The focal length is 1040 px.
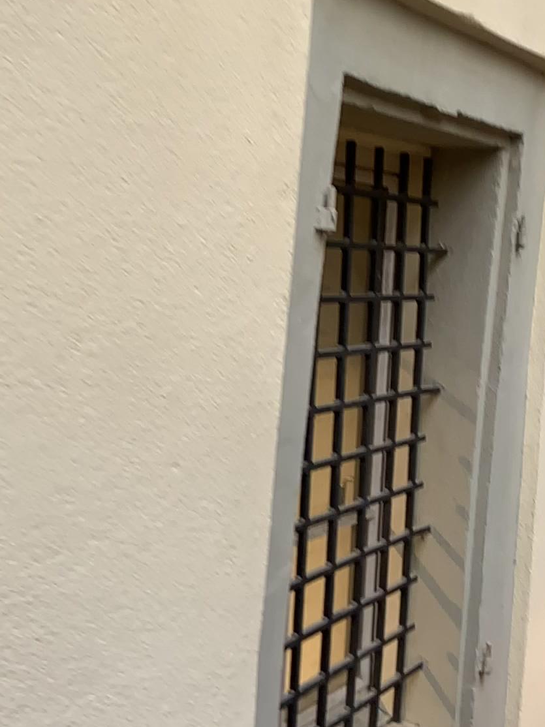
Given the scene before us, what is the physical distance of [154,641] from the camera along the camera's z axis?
1.34 metres

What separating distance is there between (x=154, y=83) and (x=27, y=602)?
58 centimetres

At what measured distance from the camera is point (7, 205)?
3.33 ft

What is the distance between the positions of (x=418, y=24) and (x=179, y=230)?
2.65 ft

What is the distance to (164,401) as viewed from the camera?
4.21ft

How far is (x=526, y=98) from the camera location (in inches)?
90.4

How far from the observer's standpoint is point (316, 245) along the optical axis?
170 centimetres

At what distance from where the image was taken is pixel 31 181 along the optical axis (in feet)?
3.40

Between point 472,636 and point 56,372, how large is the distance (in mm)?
1613

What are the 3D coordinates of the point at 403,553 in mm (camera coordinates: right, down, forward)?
(303, 434, 2458)

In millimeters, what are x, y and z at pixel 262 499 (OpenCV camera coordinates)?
(-15, 192, 1512)

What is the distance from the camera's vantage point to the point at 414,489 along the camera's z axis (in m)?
2.43

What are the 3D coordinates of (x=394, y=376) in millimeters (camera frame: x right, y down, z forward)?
(269, 29, 2319)

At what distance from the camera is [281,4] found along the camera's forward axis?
1.38m

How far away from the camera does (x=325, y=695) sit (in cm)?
217
